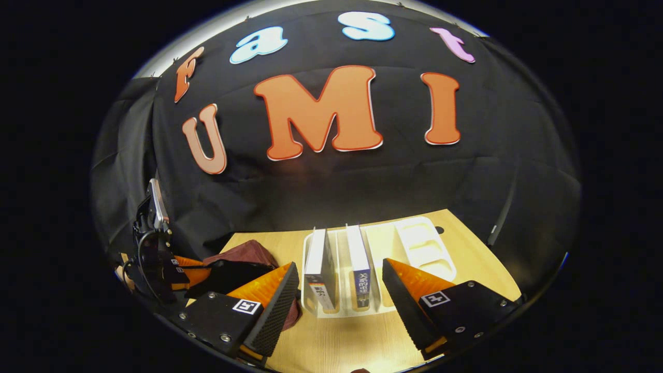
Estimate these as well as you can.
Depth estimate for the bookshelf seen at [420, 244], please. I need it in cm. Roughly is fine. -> About 35 cm
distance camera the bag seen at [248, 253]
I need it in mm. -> About 492 mm
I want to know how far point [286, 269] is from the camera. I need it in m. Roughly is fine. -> About 0.13 m
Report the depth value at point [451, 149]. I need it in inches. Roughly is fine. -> About 19 in
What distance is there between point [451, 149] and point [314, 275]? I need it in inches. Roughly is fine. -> About 25 in
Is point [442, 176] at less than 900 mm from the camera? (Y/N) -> Y
